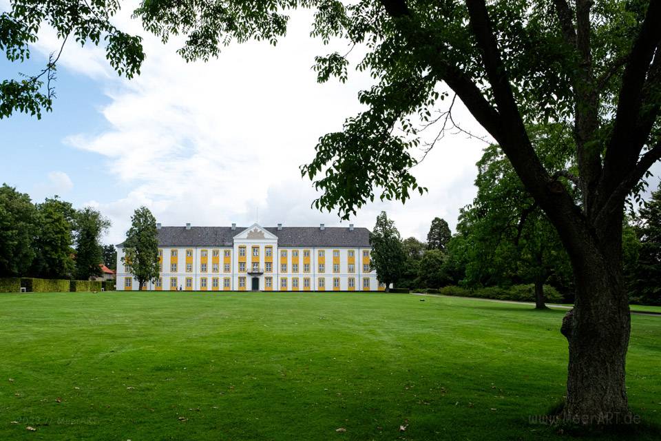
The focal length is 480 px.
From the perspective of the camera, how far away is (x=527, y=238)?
33.1 ft

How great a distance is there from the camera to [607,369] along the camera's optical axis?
6070 millimetres

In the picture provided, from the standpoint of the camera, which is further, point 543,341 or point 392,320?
point 392,320

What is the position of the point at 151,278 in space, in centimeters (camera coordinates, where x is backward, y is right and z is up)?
(-7775, -2886, -929)

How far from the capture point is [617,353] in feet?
20.0

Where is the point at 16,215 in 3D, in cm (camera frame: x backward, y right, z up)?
(-5184, -3378, 56)

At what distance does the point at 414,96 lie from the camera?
6.53 metres

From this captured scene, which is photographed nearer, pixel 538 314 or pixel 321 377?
pixel 321 377

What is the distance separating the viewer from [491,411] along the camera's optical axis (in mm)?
7488

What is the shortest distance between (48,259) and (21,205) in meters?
11.4

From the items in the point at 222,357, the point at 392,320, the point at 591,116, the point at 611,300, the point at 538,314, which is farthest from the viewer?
the point at 538,314

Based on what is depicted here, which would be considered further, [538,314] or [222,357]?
[538,314]

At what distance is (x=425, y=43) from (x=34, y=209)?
5973 centimetres

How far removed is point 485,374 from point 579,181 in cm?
496

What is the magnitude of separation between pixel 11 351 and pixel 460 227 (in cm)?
2739

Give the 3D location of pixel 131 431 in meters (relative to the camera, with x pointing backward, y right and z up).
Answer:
(-6.35, -2.62, -2.78)

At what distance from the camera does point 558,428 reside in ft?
20.9

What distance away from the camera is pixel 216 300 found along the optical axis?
129ft

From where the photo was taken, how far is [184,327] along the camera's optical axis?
17609 millimetres

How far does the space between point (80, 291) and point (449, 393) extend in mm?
66367

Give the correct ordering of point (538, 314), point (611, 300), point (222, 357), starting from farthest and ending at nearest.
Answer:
point (538, 314)
point (222, 357)
point (611, 300)

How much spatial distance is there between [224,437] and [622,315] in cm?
531

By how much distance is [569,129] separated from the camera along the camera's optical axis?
9.15 metres
